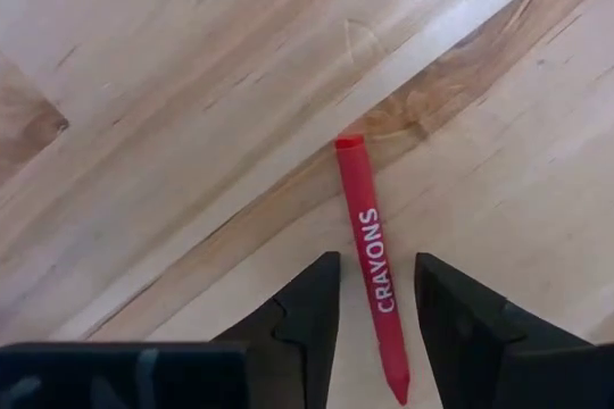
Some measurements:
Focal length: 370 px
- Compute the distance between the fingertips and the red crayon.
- 36 millimeters
